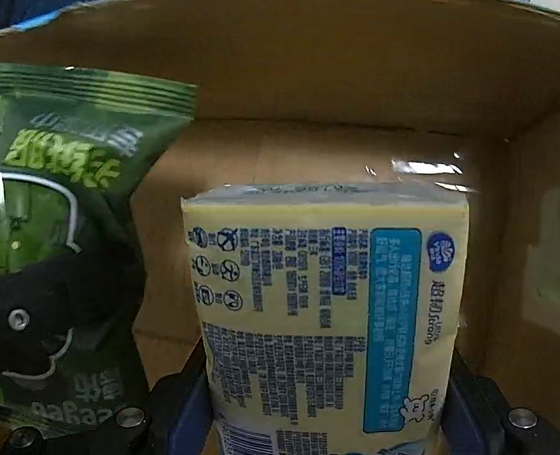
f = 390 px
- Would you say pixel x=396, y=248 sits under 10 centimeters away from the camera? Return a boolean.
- True
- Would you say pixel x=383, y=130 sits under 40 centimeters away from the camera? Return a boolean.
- True
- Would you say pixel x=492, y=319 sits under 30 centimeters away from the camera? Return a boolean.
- True
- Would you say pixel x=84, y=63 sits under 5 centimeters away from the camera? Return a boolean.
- False
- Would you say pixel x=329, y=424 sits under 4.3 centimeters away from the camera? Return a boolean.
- False
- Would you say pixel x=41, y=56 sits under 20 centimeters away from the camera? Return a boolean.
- True
